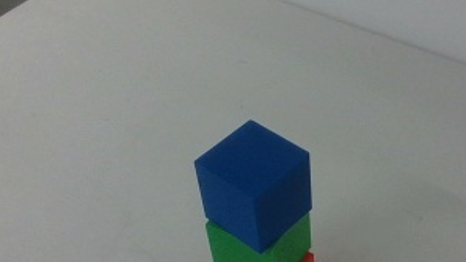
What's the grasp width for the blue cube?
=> Roughly 6.9 centimeters
